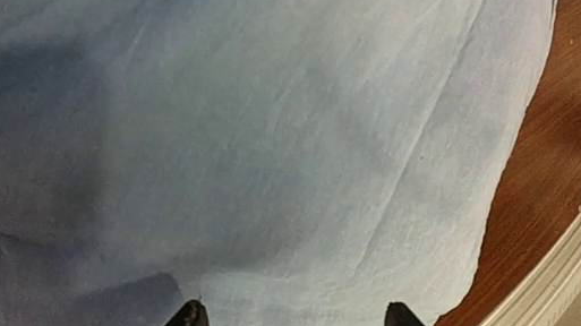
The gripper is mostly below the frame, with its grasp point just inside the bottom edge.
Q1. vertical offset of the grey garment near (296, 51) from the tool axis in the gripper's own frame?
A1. 2.4 inches up

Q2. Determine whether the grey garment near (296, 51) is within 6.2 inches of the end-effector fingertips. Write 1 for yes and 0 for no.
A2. 1

